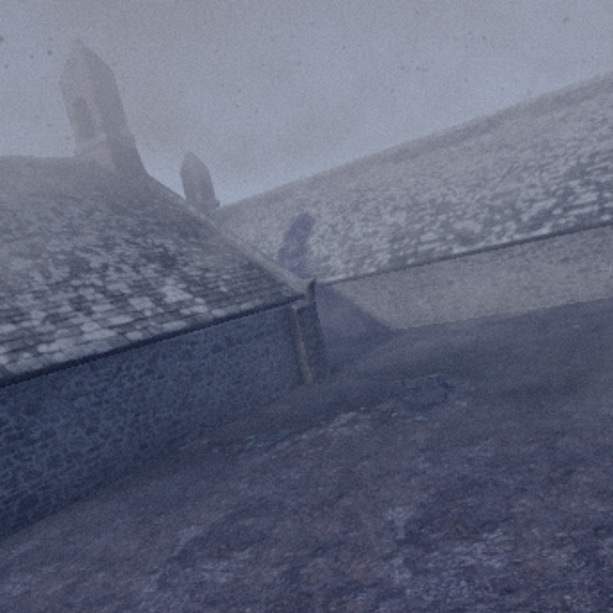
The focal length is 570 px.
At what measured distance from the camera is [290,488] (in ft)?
31.2

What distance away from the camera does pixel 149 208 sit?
20.0 m

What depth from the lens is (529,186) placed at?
25517 mm

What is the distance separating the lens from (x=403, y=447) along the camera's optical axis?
1034 cm

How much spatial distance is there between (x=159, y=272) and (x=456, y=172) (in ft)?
58.1

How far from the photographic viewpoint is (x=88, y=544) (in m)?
9.00

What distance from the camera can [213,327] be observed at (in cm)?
1587

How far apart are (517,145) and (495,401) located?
758 inches

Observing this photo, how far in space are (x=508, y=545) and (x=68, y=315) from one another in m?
10.7

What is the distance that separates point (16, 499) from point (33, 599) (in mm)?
3598

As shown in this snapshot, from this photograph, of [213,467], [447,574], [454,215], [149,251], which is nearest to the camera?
[447,574]

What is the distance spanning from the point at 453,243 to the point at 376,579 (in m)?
21.3

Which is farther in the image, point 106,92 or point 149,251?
point 106,92

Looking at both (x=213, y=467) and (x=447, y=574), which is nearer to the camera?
(x=447, y=574)

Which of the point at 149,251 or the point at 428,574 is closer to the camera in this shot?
the point at 428,574

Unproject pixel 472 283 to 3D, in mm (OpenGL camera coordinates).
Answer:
(7227, 855, -25247)

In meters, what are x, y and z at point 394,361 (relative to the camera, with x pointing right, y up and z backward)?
(2.96, -1.96, -19.22)

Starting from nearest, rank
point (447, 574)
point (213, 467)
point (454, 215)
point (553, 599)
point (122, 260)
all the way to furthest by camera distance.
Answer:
point (553, 599), point (447, 574), point (213, 467), point (122, 260), point (454, 215)

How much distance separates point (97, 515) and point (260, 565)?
4.77m

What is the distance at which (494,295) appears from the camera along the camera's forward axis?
81.5 feet

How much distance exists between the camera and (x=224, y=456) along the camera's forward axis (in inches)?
488

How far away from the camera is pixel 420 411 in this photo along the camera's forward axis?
12451 mm

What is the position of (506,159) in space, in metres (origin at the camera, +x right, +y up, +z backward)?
(9.22, 6.52, -27.61)
